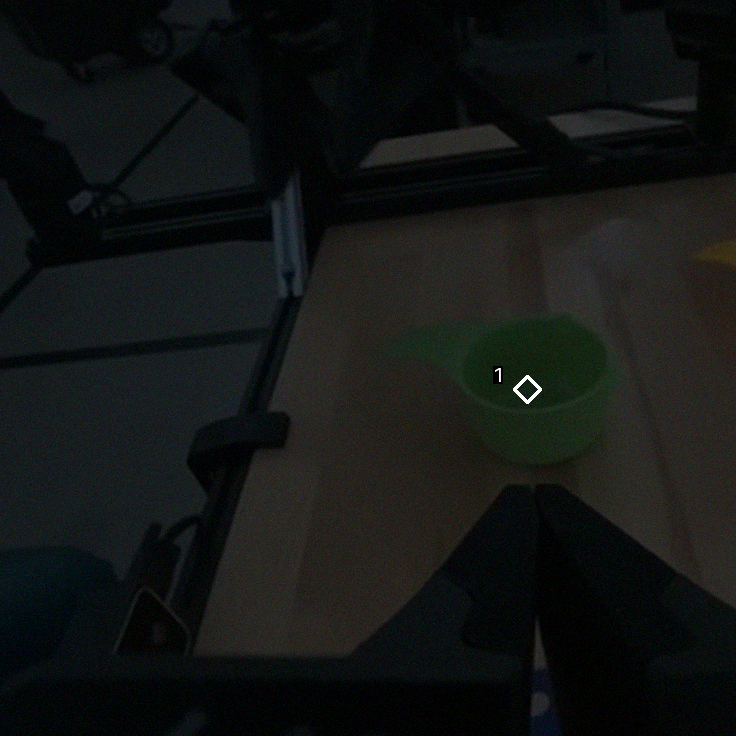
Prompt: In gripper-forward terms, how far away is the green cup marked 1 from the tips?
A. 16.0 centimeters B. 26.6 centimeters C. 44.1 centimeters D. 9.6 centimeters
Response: B. 26.6 centimeters

